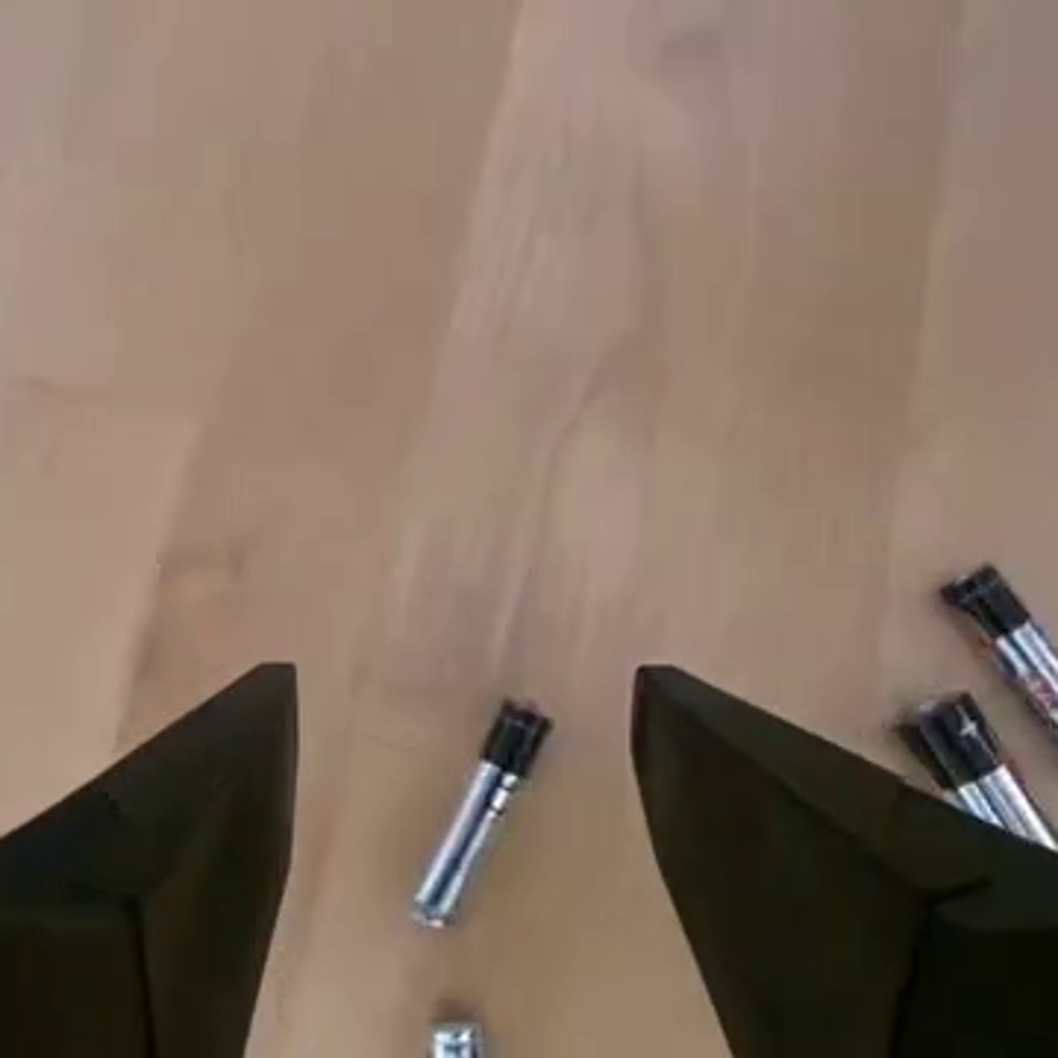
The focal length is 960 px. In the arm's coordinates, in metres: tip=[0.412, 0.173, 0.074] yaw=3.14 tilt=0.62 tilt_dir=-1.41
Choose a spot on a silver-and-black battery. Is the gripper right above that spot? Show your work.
Silver-and-black battery: pixel (518, 733)
Going straight down, the gripper lands at: (499, 737)
Offset right in the picture ≈ 0.004 m
Offset up in the picture ≈ 0.001 m
Picture right, in the arm's axes = (cos(yaw), sin(yaw)) = (cos(3.14), sin(3.14)) = (-1.000, 0.002)
Picture up, in the arm's axes = (-sin(yaw), cos(yaw)) = (-0.002, -1.000)
Move = offset right * picture right + offset up * picture up = 0.004 * (-1.000, 0.002) + 0.001 * (-0.002, -1.000) = (-0.004, -0.001) m
Target = tip + move = (0.412, 0.173) + (-0.004, -0.001) = (0.408, 0.172) m
Distance to move = sqrt((-0.004)^2 + (-0.001)^2) = 0.004 m
Lined up (within 0.02 m)? 0.004 < 0.02, so yes
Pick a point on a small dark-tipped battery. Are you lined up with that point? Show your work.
Small dark-tipped battery: pixel (941, 730)
Going straight down, the gripper lands at: (499, 737)
Offset right in the picture ≈ 0.076 m
Offset up in the picture ≈ 0.000 m
Picture right, in the arm's axes = (cos(yaw), sin(yaw)) = (cos(3.14), sin(3.14)) = (-1.000, 0.002)
Picture up, in the arm's axes = (-sin(yaw), cos(yaw)) = (-0.002, -1.000)
Move = offset right * picture right + offset up * picture up = 0.076 * (-1.000, 0.002) + 0.000 * (-0.002, -1.000) = (-0.076, 0.000) m
Target = tip + move = (0.412, 0.173) + (-0.076, 0.000) = (0.336, 0.173) m
Distance to move = sqrt((-0.076)^2 + 0.000^2) = 0.076 m
Lined up (within 0.02 m)? 0.076 >= 0.02, so no
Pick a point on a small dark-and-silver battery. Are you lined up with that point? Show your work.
Small dark-and-silver battery: pixel (983, 598)
Going straight down, the gripper lands at: (499, 737)
Offset right in the picture ≈ 0.087 m
Offset up in the picture ≈ 0.023 m
Picture right, in the arm's axes = (cos(yaw), sin(yaw)) = (cos(3.14), sin(3.14)) = (-1.000, 0.002)
Picture up, in the arm's axes = (-sin(yaw), cos(yaw)) = (-0.002, -1.000)
Move = offset right * picture right + offset up * picture up = 0.087 * (-1.000, 0.002) + 0.023 * (-0.002, -1.000) = (-0.087, -0.023) m
Target = tip + move = (0.412, 0.173) + (-0.087, -0.023) = (0.325, 0.150) m
Distance to move = sqrt((-0.087)^2 + (-0.023)^2) = 0.090 m
Lined up (within 0.02 m)? 0.090 >= 0.02, so no
